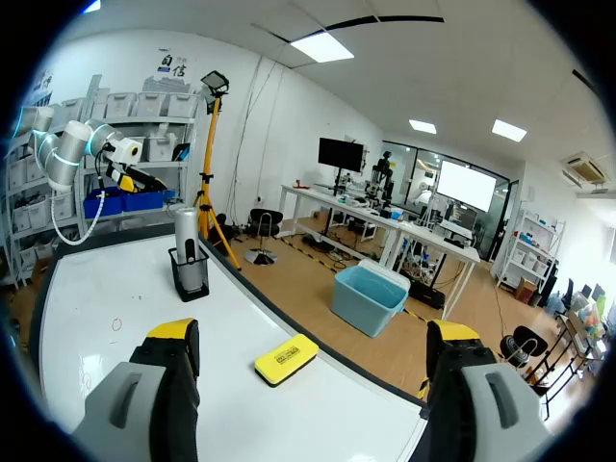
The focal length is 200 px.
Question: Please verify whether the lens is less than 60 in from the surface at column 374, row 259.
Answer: No

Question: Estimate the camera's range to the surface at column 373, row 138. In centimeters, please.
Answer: Its depth is about 498.6 cm.

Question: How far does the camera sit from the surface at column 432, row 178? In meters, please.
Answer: It's 4.733 m away.

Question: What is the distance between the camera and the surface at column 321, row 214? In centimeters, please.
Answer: 422.9 cm or so.

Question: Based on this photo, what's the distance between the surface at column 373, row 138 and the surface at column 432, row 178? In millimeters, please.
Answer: 1978 mm

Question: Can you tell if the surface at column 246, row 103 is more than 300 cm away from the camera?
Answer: No

